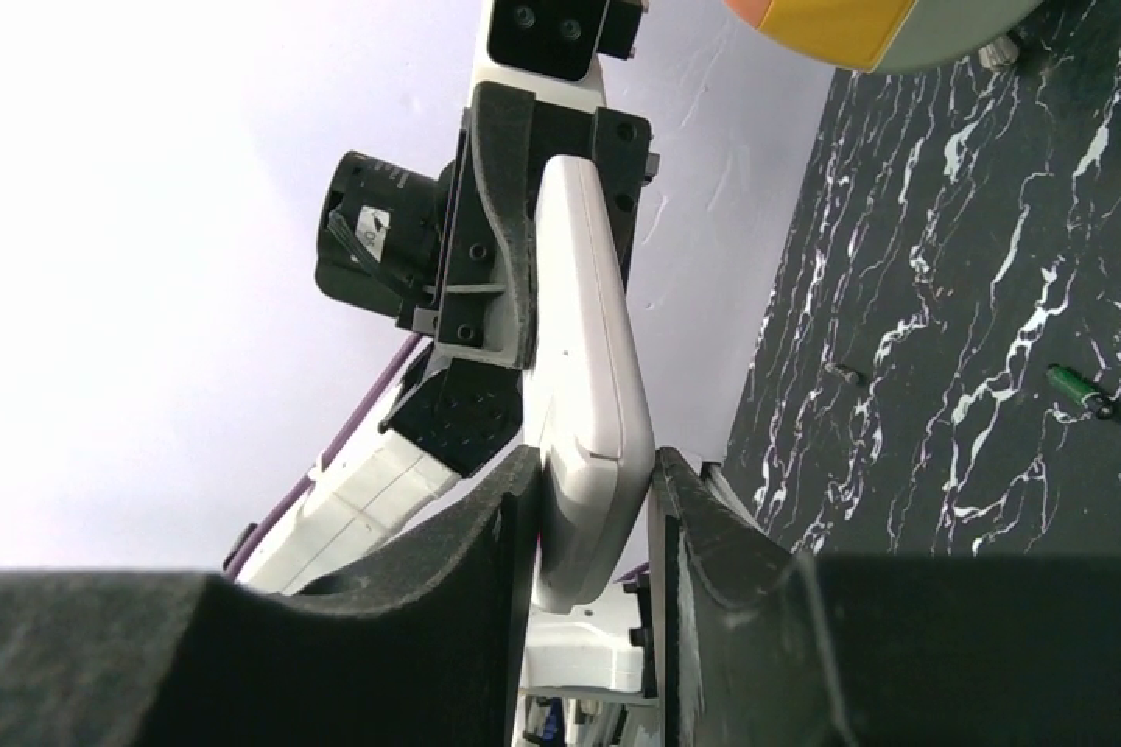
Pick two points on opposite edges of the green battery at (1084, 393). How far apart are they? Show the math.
Actual size ≈ 3.8 cm
Edges: (1048, 368), (1112, 412)
Size in the image = √((1112 - 1048)² + (412 - 368)²) = 78 px
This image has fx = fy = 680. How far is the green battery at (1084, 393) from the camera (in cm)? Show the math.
Distance from the camera = focal length × actual size / size in the image = 680 × 3.8 / 78 = 33.1 cm
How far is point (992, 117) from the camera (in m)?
0.455
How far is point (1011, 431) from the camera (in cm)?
38.4
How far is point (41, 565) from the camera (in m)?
0.731
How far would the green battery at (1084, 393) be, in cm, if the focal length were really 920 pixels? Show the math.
Distance from the camera = focal length × actual size / size in the image = 920 × 3.8 / 78 = 44.8 cm
